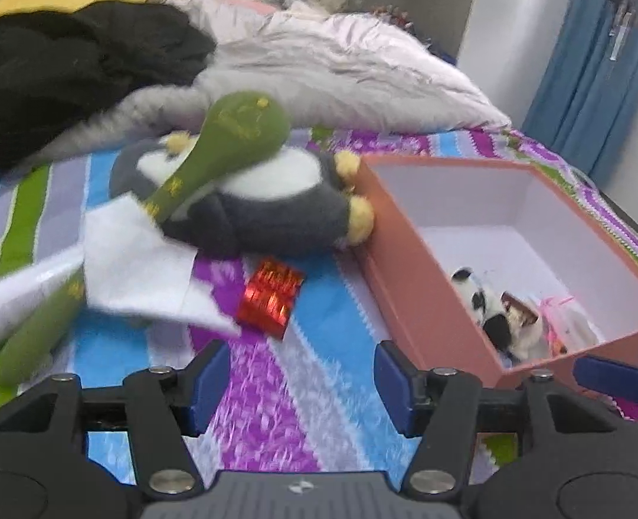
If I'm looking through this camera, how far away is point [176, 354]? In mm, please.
404 mm.
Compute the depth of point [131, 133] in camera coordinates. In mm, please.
621 mm.
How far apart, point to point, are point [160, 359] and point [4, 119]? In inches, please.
16.6 in.
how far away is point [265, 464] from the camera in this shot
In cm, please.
33.7 cm.
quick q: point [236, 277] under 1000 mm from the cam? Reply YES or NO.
YES.
